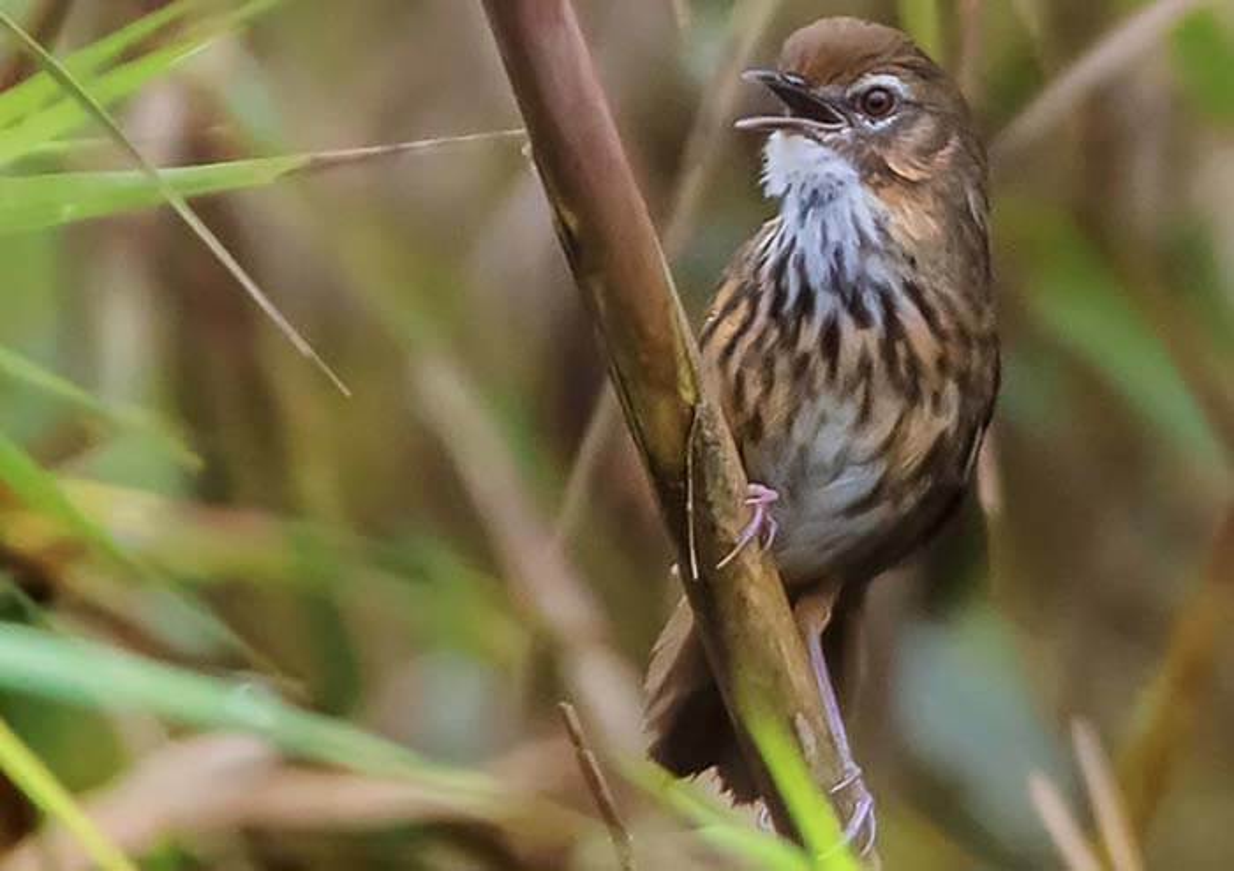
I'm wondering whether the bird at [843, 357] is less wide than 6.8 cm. yes
